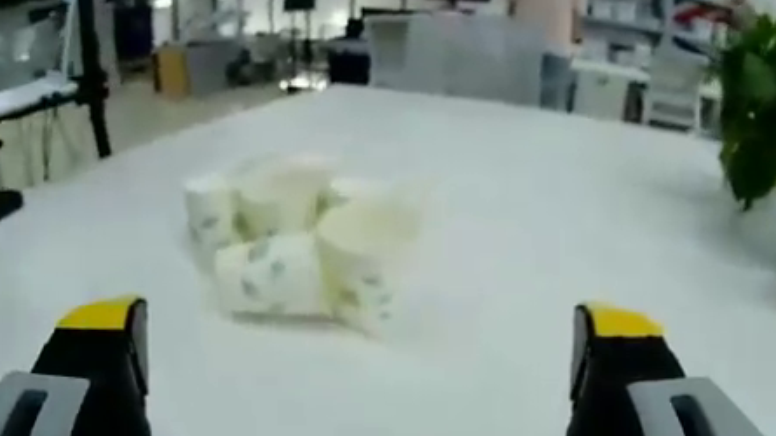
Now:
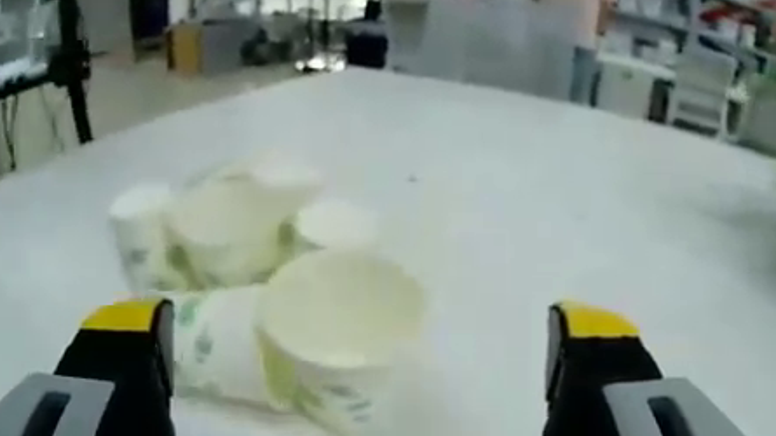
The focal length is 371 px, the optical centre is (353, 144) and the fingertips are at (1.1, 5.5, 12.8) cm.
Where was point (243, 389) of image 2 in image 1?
[303, 305]
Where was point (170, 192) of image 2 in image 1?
[225, 177]
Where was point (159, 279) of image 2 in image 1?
[225, 239]
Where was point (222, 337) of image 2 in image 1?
[291, 262]
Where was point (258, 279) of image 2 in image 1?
[307, 229]
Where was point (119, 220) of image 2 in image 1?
[195, 195]
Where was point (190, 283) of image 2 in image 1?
[248, 242]
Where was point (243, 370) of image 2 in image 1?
[305, 288]
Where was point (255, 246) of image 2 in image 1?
[302, 208]
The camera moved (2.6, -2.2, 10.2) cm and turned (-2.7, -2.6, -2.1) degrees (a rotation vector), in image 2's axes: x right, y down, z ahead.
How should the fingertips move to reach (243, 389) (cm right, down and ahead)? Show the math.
In image 1: (303, 305)
Lens distortion: too large to triangulate
Depth by eye ≈ 14.5 cm
Right of the camera ≈ -5.3 cm
Down from the camera ≈ 11.9 cm
Offset = (right, down, depth) - fingertips = (-5.3, 11.9, 14.5) - (1.1, 5.5, 12.8) = (-6.4, 6.4, 1.7) cm
Between the fingers? no
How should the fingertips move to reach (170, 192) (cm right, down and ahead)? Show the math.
In image 1: (225, 177)
Lens distortion: too large to triangulate
Depth by eye ≈ 23.2 cm
Right of the camera ≈ -12.7 cm
Down from the camera ≈ 3.4 cm
Offset = (right, down, depth) - fingertips = (-12.7, 3.4, 23.2) - (1.1, 5.5, 12.8) = (-13.8, -2.1, 10.4) cm
Between the fingers? no
